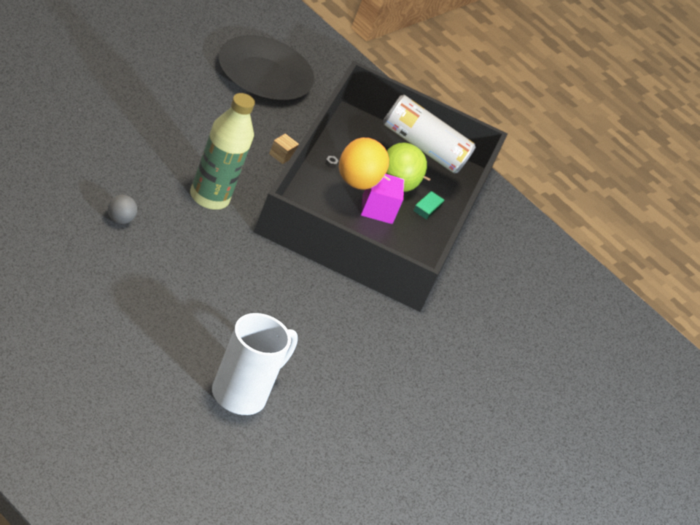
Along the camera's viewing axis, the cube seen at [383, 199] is 3.09 m out.
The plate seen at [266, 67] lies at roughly 3.30 m from the camera.
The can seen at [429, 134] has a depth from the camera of 3.15 m.
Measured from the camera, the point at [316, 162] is 3.17 m away.
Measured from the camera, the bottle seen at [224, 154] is 2.96 m away.
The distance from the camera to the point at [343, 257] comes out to 2.99 m.
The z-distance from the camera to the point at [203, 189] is 3.01 m.
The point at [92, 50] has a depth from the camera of 3.20 m.
